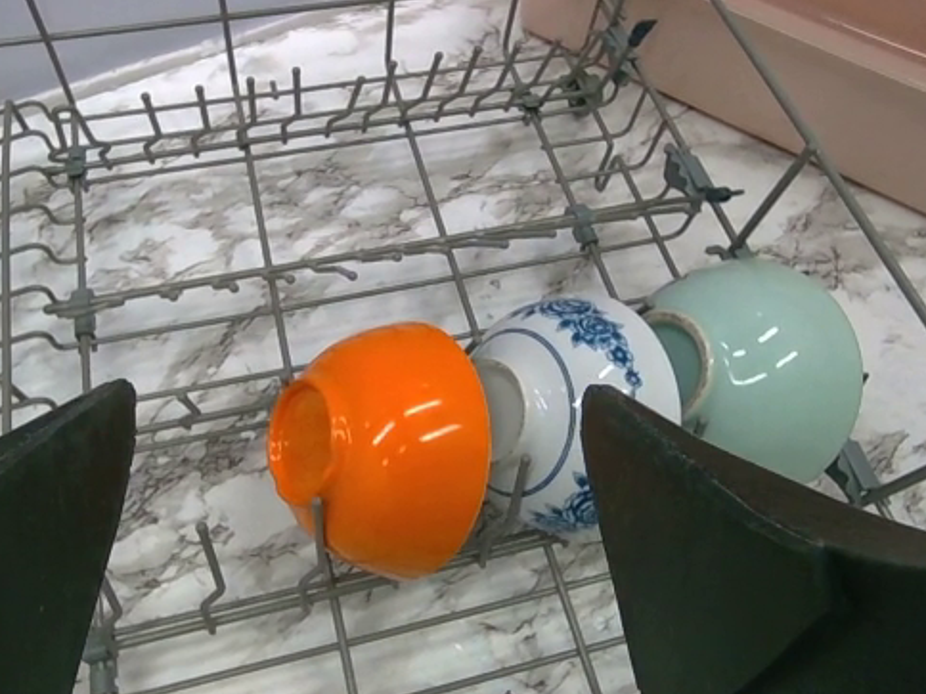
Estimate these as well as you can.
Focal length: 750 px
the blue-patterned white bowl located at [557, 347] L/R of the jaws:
right
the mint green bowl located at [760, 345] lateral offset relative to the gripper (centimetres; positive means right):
+16.8
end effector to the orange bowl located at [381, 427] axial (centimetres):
7.6
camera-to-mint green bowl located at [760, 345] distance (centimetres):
32.5
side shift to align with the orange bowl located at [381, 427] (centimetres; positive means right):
+0.3
